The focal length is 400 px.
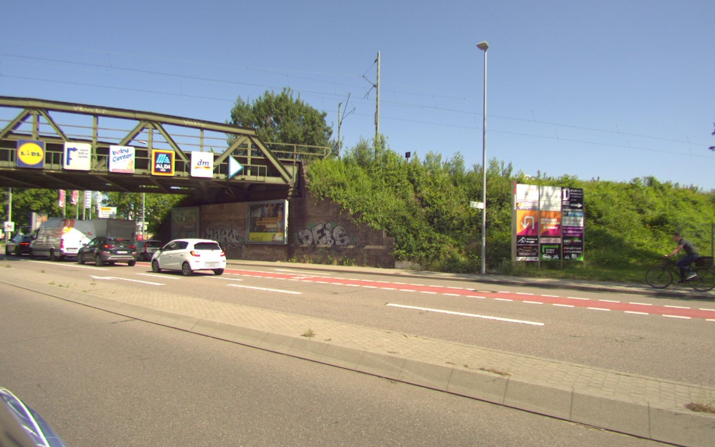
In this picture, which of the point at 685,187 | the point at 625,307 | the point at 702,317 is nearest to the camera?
the point at 702,317

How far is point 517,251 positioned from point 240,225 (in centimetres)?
1872

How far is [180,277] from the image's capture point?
15.8 m

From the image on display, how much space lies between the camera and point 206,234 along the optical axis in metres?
30.7

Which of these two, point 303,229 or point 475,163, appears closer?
point 303,229

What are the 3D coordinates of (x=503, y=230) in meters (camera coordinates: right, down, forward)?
(8.58, 0.37, 23.56)

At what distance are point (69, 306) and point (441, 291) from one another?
9489mm

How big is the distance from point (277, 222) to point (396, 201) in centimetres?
786

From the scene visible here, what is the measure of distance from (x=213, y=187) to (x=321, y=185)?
33.1ft

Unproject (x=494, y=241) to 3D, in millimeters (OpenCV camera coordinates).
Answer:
(6526, 855, 19129)

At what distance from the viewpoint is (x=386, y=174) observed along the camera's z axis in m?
25.9

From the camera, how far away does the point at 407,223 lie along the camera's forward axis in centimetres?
2180

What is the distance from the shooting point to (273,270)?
21.2m

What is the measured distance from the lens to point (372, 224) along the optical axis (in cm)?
2138

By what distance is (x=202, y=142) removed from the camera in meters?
24.5

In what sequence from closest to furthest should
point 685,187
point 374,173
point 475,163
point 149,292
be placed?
point 149,292 < point 374,173 < point 475,163 < point 685,187

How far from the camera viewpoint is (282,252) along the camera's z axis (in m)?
25.6

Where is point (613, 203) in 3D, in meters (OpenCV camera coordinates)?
(18.90, -1.44, 29.83)

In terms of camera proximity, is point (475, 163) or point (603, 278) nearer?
point (603, 278)

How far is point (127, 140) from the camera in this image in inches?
910

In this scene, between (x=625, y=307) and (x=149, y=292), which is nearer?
(x=625, y=307)

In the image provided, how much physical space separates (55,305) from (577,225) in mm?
19954

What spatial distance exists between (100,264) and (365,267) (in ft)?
45.1
